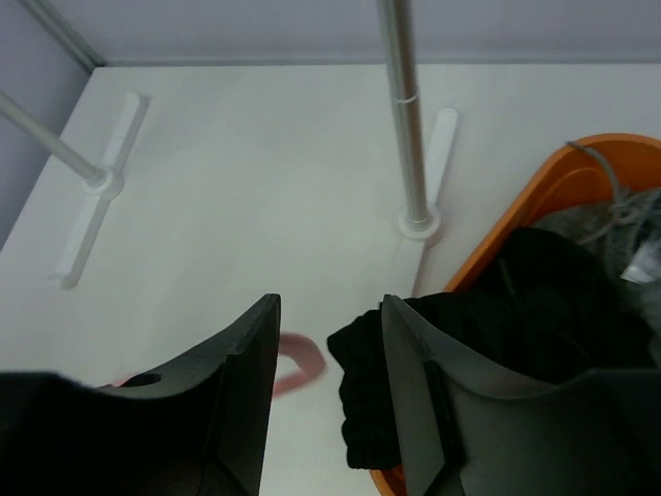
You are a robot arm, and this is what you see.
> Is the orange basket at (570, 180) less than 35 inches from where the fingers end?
yes
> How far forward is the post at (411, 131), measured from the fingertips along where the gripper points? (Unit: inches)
8.7
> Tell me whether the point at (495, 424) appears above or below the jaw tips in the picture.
below
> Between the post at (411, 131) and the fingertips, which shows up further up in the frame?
the post at (411, 131)
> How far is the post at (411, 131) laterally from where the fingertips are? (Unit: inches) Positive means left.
-2.7
